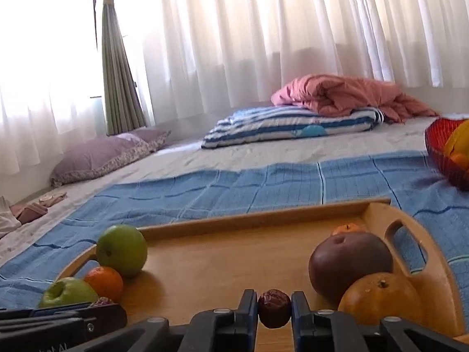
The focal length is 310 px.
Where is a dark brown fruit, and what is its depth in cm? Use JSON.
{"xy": [345, 258], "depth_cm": 21.5}
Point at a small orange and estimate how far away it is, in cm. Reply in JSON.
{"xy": [105, 280], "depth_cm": 25.3}
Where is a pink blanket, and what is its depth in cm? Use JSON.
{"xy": [329, 95], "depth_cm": 106.2}
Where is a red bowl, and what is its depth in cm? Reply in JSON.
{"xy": [436, 135], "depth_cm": 49.3}
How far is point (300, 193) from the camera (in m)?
0.49
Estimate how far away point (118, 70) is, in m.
1.43
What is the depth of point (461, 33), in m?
1.24
